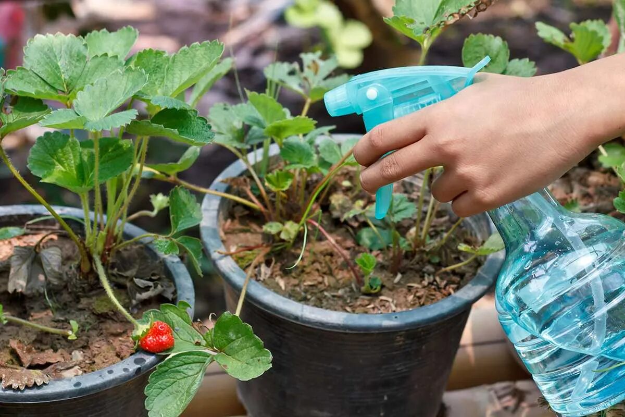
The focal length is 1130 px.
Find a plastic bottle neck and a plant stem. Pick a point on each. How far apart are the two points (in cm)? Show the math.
Plastic bottle neck: at (525, 218), depth ≈ 73.1 cm
Plant stem: at (206, 190), depth ≈ 83.3 cm
Offset across the image ≈ 21.7 cm
Depth offset = 83.3 - 73.1 = 10.2 cm
Total distance = sqrt(offset across the image^2 + depth offset^2) = sqrt(21.7^2 + 10.2^2) = 24.0 cm
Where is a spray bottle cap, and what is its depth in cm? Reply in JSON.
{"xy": [397, 98], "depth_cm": 68.4}
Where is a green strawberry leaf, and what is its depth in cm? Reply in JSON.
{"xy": [78, 160], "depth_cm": 73.8}
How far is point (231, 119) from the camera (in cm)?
83.8
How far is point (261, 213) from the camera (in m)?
0.882
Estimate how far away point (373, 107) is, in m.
0.680
